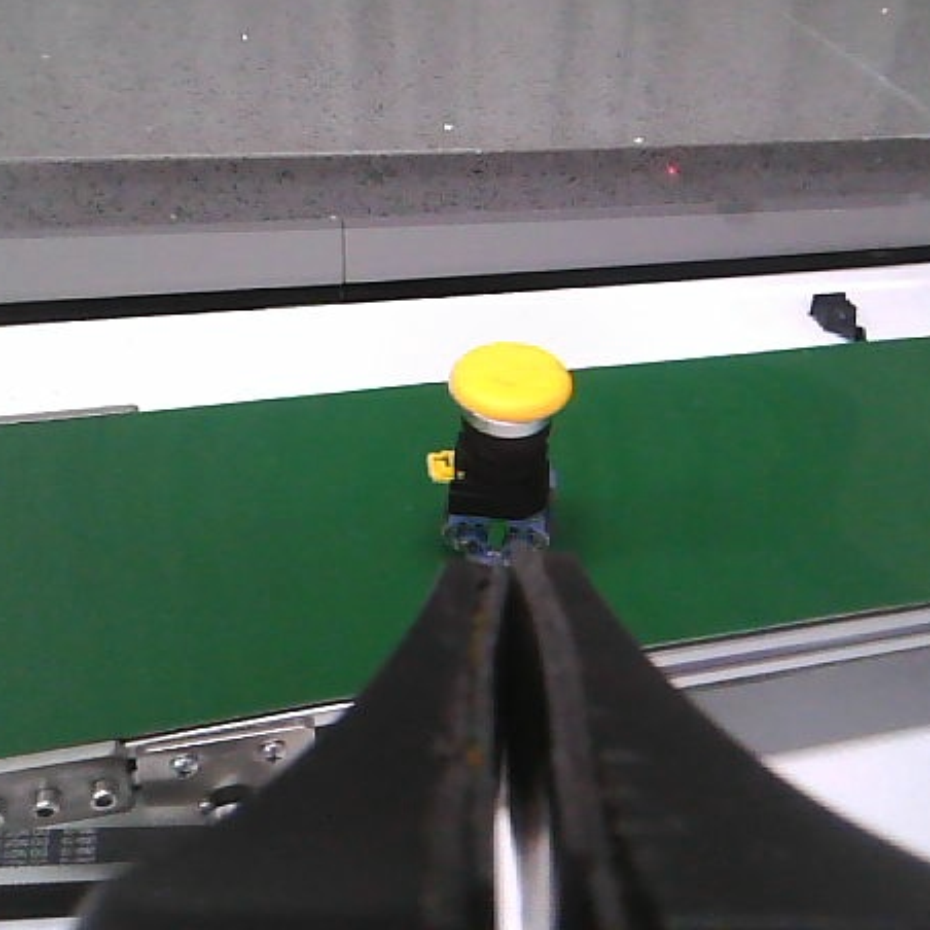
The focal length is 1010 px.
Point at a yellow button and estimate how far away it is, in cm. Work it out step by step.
Location: (507, 383)
Opposite edges: (449, 382), (570, 382)
Size in pixels = 570 - 449 = 121 px
Real size ≈ 3.8 cm
Depth = focal length * real size / size in pixels = 1010 * 3.8 / 121 = 31.7 cm
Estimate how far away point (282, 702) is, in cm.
30.2
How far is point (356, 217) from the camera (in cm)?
57.7
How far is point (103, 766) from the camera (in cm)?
28.4
